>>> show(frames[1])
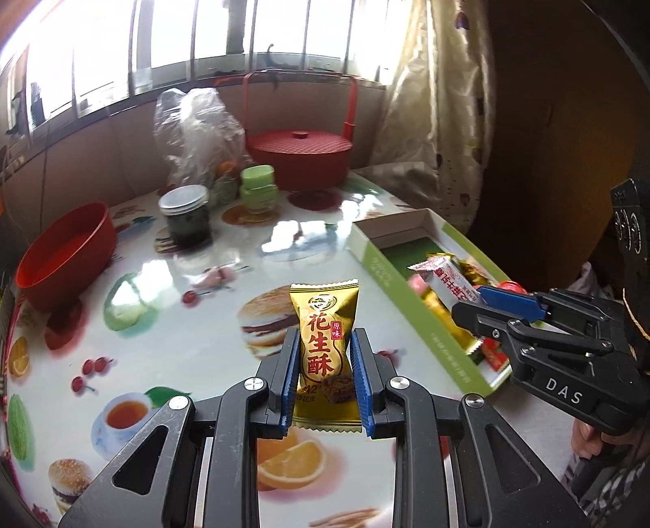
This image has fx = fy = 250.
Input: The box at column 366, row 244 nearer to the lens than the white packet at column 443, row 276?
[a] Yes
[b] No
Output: b
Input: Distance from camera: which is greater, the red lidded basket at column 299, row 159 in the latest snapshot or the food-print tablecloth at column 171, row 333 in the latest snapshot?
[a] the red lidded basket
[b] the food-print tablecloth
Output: a
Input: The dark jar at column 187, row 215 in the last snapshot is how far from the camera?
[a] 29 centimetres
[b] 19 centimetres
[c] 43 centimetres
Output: a
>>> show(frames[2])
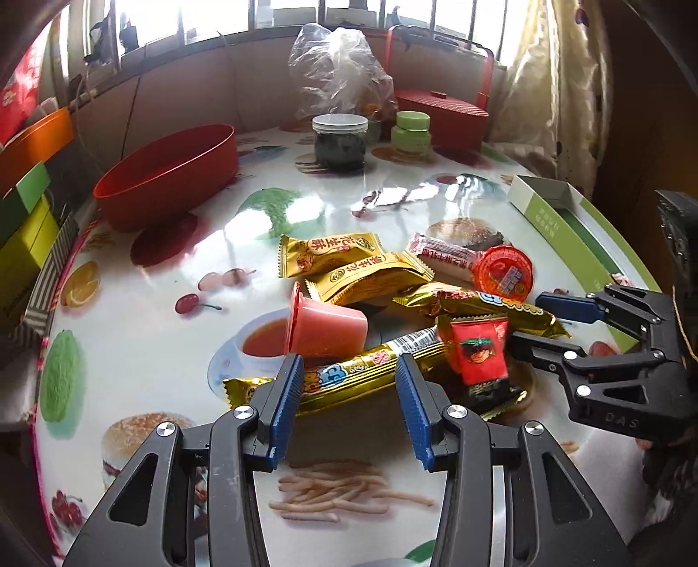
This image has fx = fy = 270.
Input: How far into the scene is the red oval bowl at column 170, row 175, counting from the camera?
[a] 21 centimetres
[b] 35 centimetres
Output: a
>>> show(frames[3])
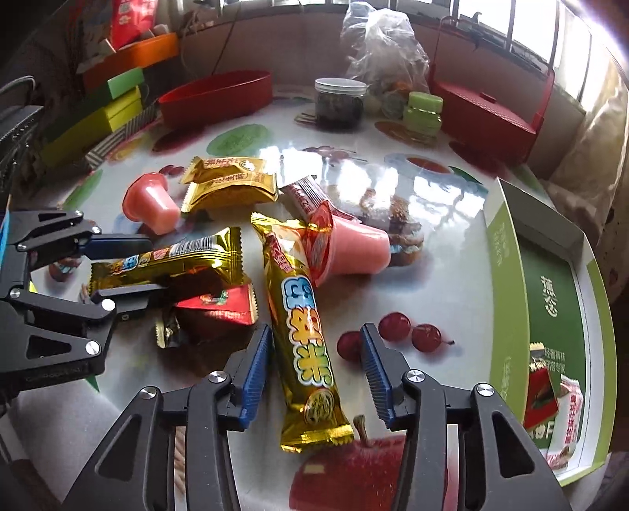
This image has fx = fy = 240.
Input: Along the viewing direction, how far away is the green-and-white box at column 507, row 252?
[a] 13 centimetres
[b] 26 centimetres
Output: a
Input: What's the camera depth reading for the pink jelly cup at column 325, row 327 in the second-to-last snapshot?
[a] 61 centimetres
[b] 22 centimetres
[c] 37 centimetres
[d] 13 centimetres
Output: d
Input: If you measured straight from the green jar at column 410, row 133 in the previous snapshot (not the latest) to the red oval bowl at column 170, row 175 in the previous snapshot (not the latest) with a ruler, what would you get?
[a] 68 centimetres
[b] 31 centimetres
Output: b
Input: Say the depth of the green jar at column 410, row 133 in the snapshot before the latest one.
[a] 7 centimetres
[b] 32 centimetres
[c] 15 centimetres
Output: b
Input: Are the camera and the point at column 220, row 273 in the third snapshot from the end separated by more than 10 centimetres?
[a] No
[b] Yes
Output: b
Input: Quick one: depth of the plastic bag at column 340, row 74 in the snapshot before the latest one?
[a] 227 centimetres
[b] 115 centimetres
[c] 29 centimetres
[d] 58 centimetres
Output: c
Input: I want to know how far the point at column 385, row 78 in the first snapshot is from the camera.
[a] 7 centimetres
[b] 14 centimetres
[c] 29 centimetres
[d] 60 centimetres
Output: d
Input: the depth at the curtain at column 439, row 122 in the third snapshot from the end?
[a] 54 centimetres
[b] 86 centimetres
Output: a
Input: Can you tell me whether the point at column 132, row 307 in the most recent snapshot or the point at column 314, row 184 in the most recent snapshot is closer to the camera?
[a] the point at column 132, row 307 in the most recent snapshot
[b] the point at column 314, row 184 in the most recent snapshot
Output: a
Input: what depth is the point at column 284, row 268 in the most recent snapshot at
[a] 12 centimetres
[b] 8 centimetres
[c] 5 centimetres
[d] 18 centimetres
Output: a
